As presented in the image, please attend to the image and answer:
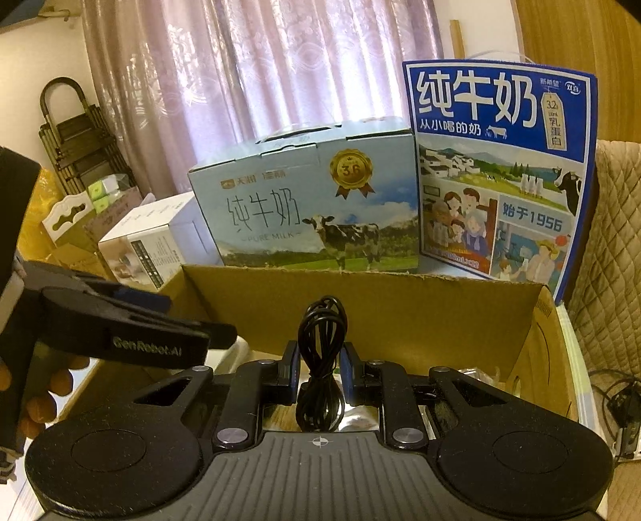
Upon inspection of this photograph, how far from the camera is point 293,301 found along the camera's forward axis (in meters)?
0.264

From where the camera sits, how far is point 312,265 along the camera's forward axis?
39.8 centimetres

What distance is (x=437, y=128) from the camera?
30.0cm

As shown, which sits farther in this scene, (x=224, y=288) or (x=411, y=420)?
(x=224, y=288)

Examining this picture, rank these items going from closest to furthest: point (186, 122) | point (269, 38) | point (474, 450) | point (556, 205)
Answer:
1. point (474, 450)
2. point (556, 205)
3. point (269, 38)
4. point (186, 122)

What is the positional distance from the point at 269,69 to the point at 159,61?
2.052 ft

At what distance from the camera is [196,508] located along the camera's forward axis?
35mm

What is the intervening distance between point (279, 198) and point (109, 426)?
1.047ft

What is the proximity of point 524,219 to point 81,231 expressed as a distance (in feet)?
4.168

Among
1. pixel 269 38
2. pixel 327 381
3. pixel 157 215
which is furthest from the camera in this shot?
pixel 269 38

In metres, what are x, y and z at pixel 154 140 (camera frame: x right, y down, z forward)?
(-0.918, -0.760, 1.352)

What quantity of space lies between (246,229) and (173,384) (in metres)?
0.315

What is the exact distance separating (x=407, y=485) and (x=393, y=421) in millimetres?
20

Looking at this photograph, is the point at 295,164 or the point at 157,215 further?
the point at 157,215

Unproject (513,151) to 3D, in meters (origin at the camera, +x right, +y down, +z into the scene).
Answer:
(0.201, -0.131, 0.244)

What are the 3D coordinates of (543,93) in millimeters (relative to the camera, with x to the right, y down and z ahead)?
(211, -174, 182)

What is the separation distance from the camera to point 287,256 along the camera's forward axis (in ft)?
1.293

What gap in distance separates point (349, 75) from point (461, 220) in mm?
985

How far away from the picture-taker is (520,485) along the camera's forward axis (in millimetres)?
36

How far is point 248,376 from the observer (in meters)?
0.085

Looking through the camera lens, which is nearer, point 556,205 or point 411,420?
point 411,420

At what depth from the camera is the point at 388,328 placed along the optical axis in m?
0.245

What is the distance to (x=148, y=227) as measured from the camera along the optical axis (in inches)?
15.99
